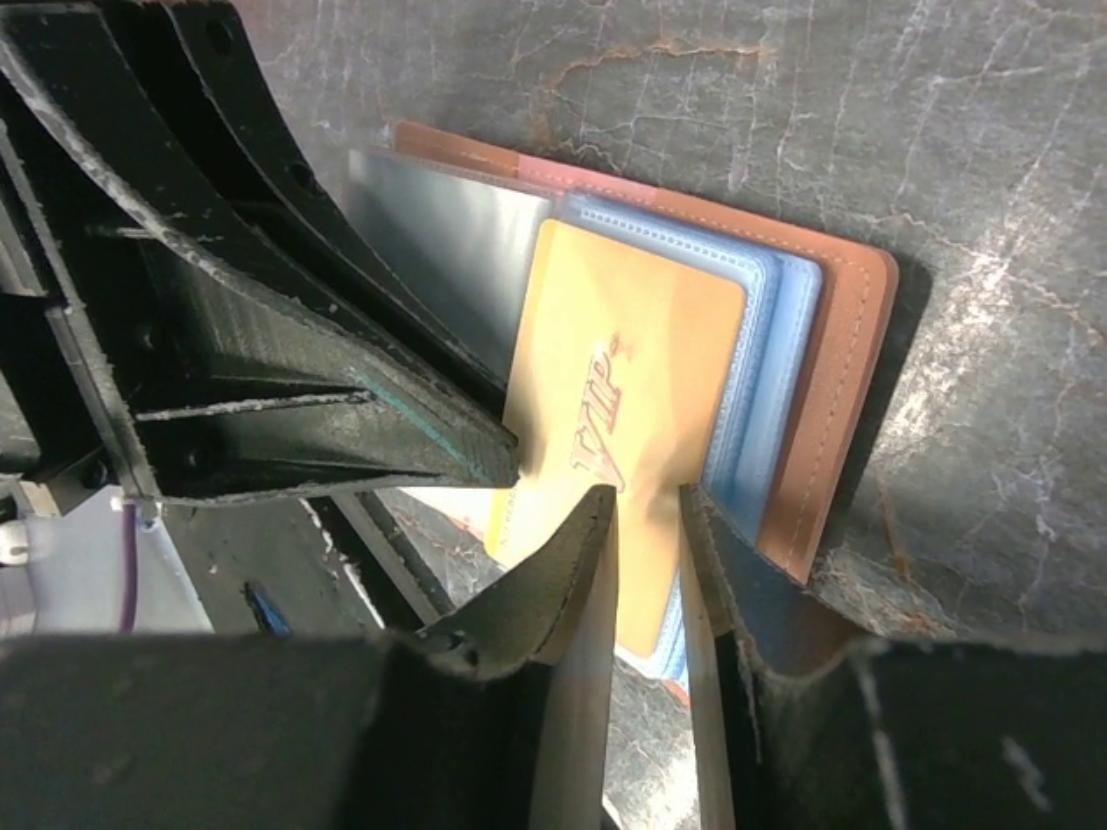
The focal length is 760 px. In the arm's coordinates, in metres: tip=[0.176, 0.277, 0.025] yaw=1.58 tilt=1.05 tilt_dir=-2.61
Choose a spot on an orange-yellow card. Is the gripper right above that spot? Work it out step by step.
Orange-yellow card: at (626, 366)
Going straight down, the gripper lands at: (668, 496)
Gap right in the image ≈ -0.008 m
Gap up in the image ≈ 0.026 m
Image right, in the arm's axes = (cos(yaw), sin(yaw)) = (cos(1.58), sin(1.58)) = (-0.009, 1.000)
Image up, in the arm's axes = (-sin(yaw), cos(yaw)) = (-1.000, -0.009)
Move = gap right × image right + gap up × image up = -0.008 × (-0.009, 1.000) + 0.026 × (-1.000, -0.009) = (-0.026, -0.008) m
Goal = tip + move = (0.176, 0.277) + (-0.026, -0.008) = (0.150, 0.269) m
Distance to move = √((-0.026)² + (-0.008)²) = 0.027 m
Lined up (within 0.02 m)? 0.027 ≥ 0.02, so no
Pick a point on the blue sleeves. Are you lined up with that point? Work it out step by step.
Blue sleeves: at (778, 340)
Going straight down, the gripper lands at: (668, 496)
Gap right in the image ≈ 0.026 m
Gap up in the image ≈ 0.031 m
Image right, in the arm's axes = (cos(yaw), sin(yaw)) = (cos(1.58), sin(1.58)) = (-0.009, 1.000)
Image up, in the arm's axes = (-sin(yaw), cos(yaw)) = (-1.000, -0.009)
Move = gap right × image right + gap up × image up = 0.026 × (-0.009, 1.000) + 0.031 × (-1.000, -0.009) = (-0.031, 0.026) m
Goal = tip + move = (0.176, 0.277) + (-0.031, 0.026) = (0.145, 0.303) m
Distance to move = √((-0.031)² + 0.026²) = 0.040 m
Lined up (within 0.02 m)? 0.040 ≥ 0.02, so no
